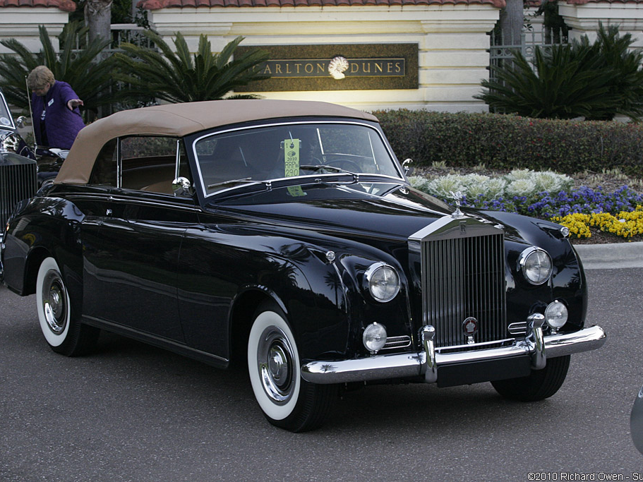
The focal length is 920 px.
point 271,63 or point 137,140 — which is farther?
point 271,63

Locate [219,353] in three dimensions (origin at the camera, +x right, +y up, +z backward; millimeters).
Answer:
(-582, -642, -5225)

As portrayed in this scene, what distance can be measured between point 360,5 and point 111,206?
1206 cm

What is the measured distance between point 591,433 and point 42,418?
3058 mm

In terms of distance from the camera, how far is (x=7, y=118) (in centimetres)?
1090

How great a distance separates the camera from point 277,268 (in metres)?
4.75

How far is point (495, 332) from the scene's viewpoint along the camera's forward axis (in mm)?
4845

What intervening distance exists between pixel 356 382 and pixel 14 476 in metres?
1.73

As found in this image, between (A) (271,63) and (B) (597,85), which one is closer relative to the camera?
(B) (597,85)

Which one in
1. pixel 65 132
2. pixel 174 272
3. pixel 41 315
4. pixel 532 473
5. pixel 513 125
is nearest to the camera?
pixel 532 473

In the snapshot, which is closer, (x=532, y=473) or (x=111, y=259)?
(x=532, y=473)

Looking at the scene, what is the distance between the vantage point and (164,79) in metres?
15.7

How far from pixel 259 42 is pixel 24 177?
915cm

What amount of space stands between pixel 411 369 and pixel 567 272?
1.18 meters

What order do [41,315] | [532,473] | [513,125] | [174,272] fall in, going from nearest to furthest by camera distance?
[532,473] < [174,272] < [41,315] < [513,125]

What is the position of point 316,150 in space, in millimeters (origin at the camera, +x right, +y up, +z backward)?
(-32, 580, -5892)

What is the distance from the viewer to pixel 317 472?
4352 millimetres

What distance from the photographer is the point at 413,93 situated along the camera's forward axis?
17.8 meters

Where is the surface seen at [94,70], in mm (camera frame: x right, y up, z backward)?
(-4094, 3065, -16598)

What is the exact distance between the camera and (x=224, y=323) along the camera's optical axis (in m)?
5.12

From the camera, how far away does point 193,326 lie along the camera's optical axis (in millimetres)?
5380

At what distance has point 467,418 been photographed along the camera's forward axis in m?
5.08

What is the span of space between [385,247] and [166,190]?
1.89m
